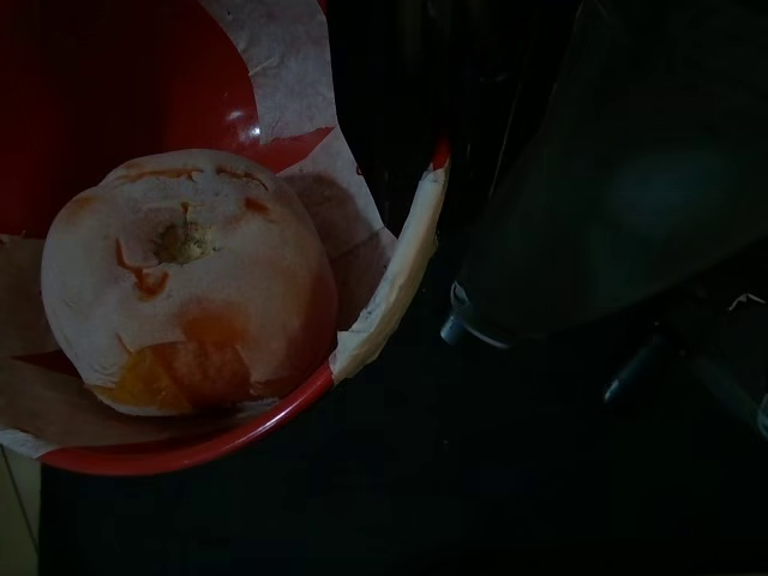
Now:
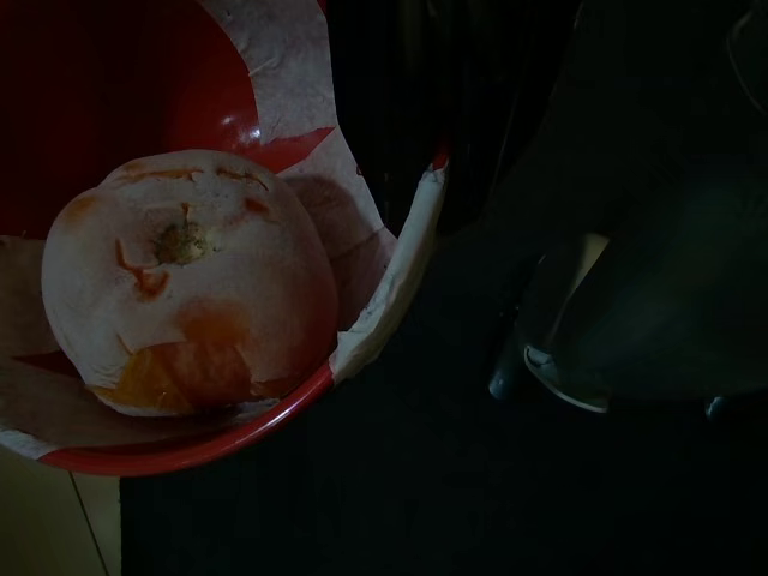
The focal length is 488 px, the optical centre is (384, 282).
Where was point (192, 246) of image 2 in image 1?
moved
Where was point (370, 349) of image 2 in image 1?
on the gripper
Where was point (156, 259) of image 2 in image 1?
moved
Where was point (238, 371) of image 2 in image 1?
moved
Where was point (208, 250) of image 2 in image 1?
moved
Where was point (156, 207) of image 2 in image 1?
moved
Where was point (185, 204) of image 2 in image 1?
moved
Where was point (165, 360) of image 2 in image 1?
moved
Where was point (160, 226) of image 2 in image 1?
moved
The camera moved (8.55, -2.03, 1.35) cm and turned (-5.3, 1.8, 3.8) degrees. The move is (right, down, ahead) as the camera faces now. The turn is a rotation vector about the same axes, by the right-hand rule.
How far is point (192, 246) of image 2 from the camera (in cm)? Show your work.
Match in image 1: it moved, so can't triangulate
Depth ≈ 12.3 cm
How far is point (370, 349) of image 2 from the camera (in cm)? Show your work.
Match in image 1: it moves with the camera, so can't triangulate
Depth ≈ 7.8 cm
